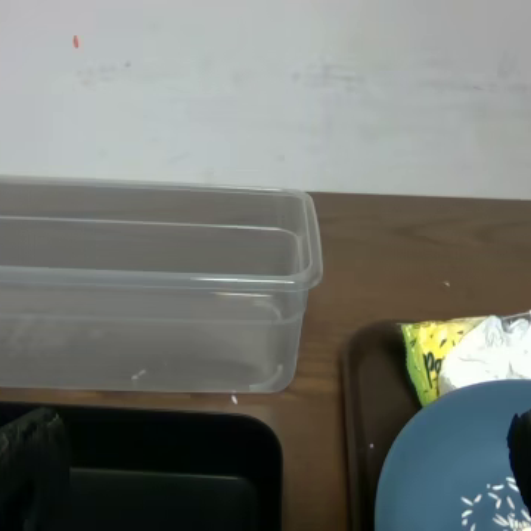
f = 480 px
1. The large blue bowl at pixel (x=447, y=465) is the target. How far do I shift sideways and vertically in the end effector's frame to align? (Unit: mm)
right by 87 / down by 137
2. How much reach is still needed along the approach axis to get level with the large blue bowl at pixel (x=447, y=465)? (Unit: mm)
113
